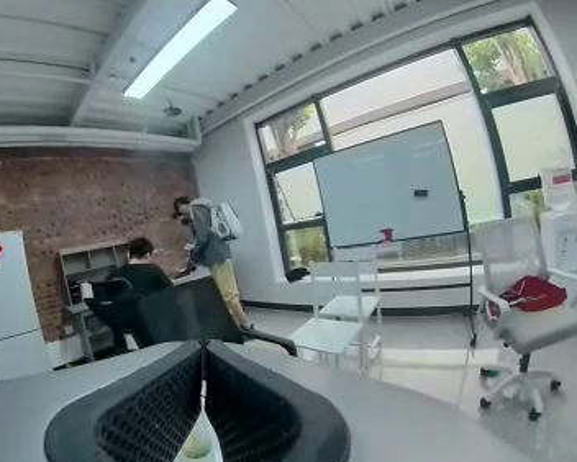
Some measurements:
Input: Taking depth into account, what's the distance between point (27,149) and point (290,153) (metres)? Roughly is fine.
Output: Just about 3.01 m.
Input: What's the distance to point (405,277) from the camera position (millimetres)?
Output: I'd estimate 2375 mm.
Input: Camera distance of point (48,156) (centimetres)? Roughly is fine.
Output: I'd say 166 cm.
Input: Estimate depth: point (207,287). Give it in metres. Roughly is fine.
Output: About 1.23 m.
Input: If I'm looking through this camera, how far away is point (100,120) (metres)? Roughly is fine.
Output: It's roughly 2.16 m from the lens.
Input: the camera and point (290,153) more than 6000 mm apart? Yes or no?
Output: no
